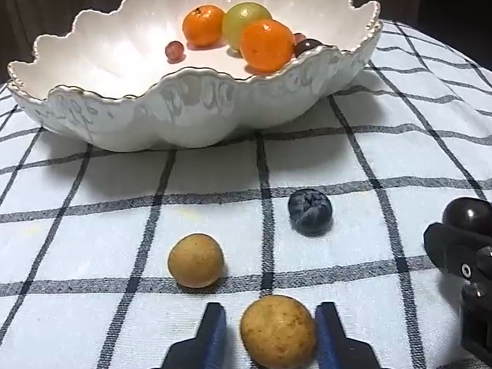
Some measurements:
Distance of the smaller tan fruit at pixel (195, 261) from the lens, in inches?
5.4
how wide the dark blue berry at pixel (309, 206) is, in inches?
0.8
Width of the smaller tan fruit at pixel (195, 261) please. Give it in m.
0.022
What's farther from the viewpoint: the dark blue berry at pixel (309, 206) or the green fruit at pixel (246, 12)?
green fruit
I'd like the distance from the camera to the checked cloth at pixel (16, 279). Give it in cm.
15.0
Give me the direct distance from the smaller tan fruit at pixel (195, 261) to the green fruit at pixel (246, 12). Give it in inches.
9.5
